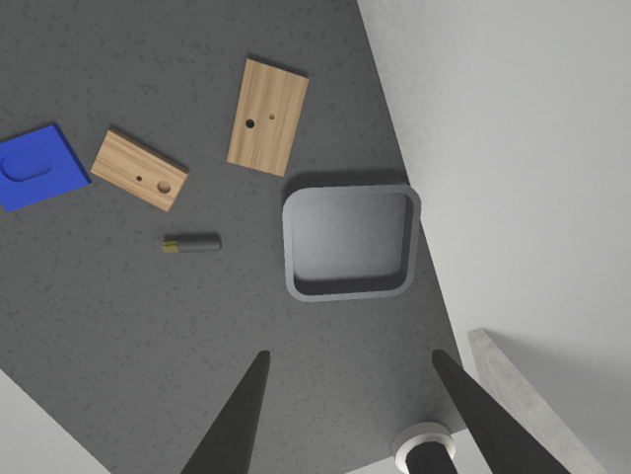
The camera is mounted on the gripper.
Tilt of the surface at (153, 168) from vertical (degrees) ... 90
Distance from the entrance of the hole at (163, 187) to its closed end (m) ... 0.008
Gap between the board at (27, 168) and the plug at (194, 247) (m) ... 0.081
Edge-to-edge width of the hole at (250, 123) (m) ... 0.008
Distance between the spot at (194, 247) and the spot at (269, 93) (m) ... 0.163
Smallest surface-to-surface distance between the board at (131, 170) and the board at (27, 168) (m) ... 0.009
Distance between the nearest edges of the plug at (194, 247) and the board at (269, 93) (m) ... 0.079
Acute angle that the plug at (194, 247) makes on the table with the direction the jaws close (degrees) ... 1
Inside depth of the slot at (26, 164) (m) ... 0.005
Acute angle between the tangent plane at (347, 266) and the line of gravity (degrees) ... 90
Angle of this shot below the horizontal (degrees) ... 67
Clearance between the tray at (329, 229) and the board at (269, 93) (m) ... 0.015
